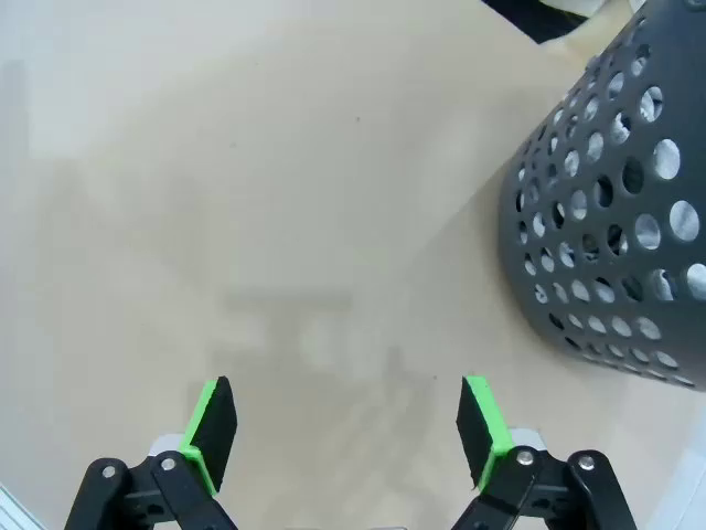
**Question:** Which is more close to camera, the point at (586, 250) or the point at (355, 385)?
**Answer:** The point at (586, 250)

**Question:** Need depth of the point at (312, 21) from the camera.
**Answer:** 10.9 inches

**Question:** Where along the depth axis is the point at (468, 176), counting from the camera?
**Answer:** 11.2 inches

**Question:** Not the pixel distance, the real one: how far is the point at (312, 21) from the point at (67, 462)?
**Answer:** 15.0 inches

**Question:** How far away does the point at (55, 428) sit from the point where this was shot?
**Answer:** 8.2 inches

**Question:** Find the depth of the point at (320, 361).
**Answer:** 9.8 inches

